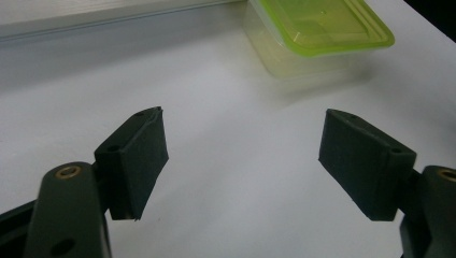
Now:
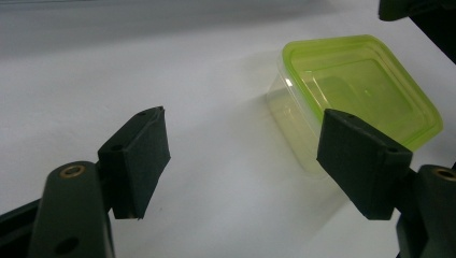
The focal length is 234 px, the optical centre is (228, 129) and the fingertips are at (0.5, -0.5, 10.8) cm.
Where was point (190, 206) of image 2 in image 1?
[189, 214]
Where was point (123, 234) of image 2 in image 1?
[122, 241]
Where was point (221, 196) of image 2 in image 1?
[219, 201]
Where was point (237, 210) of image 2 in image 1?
[235, 214]
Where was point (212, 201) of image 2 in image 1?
[210, 207]
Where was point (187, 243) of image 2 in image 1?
[186, 250]
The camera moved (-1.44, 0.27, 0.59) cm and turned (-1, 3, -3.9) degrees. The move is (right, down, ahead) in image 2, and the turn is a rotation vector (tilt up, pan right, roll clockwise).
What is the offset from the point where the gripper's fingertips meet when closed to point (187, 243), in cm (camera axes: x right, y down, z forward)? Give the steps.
Match in image 1: (186, 250)
Lens distortion: small
Corrected for the turn = (186, 250) rotated by (1, -3, 3.9) degrees = (166, 243)
Shift in x = 166 - 187 = -21 px
Pixels from centre = 166 - 228 = -62 px
Depth = (focal length · move right - pixels from centre · move ahead) / shift = (234 · (-1.44) - (-62) · 0.59) / (-21) = (-336.96 - (-36.58)) / (-21) = -300.38 / (-21) = 14.3 cm
Right of the camera = (x - centre x) · depth / focal length = (187 - 228) · 14.3 / 234 = -2.5 cm
Down from the camera = (y - centre y) · depth / focal length = (243 - 129) · 14.3 / 234 = 7.0 cm
Offset = (right, down, depth) - fingertips = (-2.5, 7.0, 14.3) - (0.5, -0.5, 10.8) = (-3.0, 7.5, 3.5) cm
Would closing now pinch that exact spot? no
